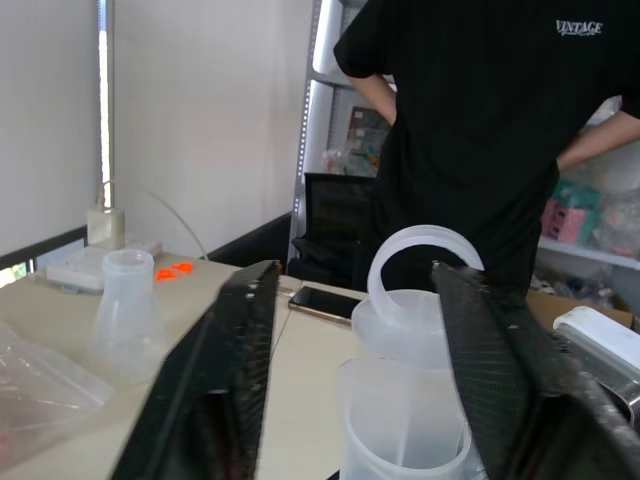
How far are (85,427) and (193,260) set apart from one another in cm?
40.7

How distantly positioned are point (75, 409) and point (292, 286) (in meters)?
0.400

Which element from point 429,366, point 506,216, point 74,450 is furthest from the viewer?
point 506,216

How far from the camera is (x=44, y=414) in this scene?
1.101ft

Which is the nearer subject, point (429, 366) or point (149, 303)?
point (429, 366)

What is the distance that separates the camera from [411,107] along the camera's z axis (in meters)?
0.815

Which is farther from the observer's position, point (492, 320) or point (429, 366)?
point (429, 366)

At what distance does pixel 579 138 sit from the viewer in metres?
0.783

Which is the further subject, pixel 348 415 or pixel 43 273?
pixel 43 273

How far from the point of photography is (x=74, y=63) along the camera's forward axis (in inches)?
32.48

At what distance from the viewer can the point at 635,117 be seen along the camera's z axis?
2.470 feet

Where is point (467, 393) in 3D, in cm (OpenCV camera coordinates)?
(3.1, 3.2, 8.2)

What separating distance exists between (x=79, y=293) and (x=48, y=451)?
28.3cm

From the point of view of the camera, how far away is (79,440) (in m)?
0.337

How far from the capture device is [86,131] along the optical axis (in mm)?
907

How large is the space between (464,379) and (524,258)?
827 millimetres

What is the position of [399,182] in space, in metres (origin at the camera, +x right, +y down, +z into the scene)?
(0.170, -0.126, 0.835)

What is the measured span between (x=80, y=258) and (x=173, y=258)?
6.09 inches

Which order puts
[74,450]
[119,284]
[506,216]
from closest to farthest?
[74,450], [119,284], [506,216]

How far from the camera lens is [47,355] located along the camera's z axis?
1.224ft

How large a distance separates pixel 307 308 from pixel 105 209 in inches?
14.51

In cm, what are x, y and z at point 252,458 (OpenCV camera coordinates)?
(-1.2, 4.1, 7.3)

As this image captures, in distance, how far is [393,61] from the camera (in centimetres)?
83.2
